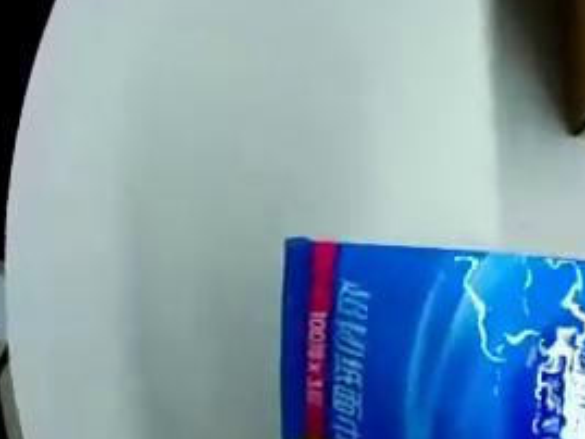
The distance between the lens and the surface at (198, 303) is 0.16 meters.
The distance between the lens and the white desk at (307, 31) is 0.16 meters.
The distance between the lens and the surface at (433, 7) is 0.15 meters.
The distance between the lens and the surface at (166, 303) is 0.16 meters.
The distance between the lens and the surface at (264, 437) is 0.14 meters.
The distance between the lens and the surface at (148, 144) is 0.18 meters.
